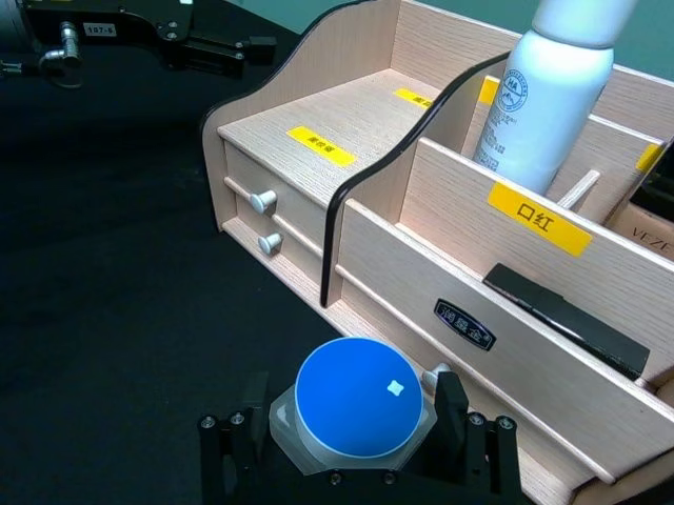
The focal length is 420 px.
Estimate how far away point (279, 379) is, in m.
0.23
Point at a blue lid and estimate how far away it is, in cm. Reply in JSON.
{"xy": [359, 399], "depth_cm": 17.0}
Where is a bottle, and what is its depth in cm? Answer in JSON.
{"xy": [558, 67], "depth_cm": 17.3}
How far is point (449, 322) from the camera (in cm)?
19.1
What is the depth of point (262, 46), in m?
0.28
